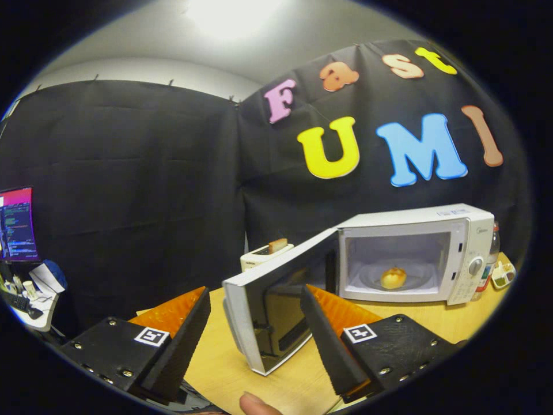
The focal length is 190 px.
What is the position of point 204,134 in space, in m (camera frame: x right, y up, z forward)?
(-0.404, 0.494, 0.968)

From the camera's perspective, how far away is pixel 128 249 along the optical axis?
0.609m

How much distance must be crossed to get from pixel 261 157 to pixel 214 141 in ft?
1.004

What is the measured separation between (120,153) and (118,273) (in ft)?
2.077

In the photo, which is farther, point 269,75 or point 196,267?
point 269,75

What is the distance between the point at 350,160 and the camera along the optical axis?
2.365 ft

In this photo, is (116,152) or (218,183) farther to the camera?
(218,183)

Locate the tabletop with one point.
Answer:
(222,369)

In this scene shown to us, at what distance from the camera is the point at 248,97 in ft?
3.667

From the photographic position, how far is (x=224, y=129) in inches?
42.17

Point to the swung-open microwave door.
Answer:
(265,314)

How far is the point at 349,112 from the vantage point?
0.696 metres

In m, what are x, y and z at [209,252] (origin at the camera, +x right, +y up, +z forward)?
(-0.334, -0.263, 0.888)

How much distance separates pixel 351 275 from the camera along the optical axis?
0.459 m

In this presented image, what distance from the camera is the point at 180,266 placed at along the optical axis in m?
0.765

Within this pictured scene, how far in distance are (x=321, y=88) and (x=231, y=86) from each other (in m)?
1.540

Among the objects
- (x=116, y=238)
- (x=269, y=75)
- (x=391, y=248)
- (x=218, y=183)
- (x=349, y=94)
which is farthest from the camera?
(x=269, y=75)

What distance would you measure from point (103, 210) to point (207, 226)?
0.528 meters

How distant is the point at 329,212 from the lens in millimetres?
802
